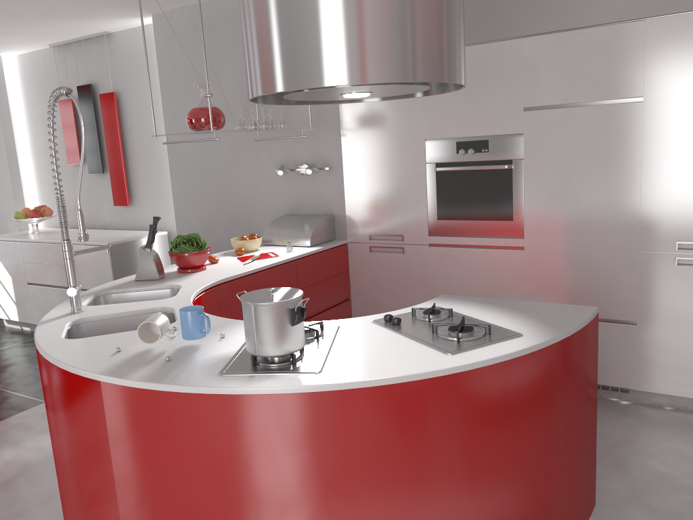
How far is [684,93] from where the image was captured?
2.92m

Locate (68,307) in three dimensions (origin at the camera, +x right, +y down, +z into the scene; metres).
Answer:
(-1.23, 0.21, 2.65)

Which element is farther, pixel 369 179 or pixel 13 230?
pixel 13 230

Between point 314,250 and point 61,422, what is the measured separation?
6.56ft

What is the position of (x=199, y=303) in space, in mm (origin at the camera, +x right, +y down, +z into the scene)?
(-697, 207, 2842)

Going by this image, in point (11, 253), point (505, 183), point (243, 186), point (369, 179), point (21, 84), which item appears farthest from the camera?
point (21, 84)

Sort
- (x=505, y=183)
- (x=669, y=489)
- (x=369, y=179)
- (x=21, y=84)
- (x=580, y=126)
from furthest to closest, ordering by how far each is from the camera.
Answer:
(x=21, y=84), (x=369, y=179), (x=505, y=183), (x=580, y=126), (x=669, y=489)

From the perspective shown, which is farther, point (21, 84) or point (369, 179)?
point (21, 84)

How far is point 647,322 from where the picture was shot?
321 centimetres

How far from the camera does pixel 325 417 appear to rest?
5.34 feet

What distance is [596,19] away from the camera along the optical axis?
3061mm

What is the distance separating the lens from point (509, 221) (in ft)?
11.5

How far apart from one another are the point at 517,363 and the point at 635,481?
1.29 meters

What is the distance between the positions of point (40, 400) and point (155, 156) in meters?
2.26

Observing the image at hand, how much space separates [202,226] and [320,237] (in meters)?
1.27

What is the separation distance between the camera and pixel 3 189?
242 inches

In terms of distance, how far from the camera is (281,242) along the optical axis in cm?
400

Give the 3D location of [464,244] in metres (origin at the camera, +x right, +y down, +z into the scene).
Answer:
(0.72, -0.10, 3.66)

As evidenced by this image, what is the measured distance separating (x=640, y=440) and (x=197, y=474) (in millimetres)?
2260

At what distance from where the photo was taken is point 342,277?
13.3ft

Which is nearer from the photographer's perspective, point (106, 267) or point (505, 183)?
point (505, 183)

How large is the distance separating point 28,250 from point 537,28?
4.50 meters

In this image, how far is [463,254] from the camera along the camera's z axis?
12.1 ft
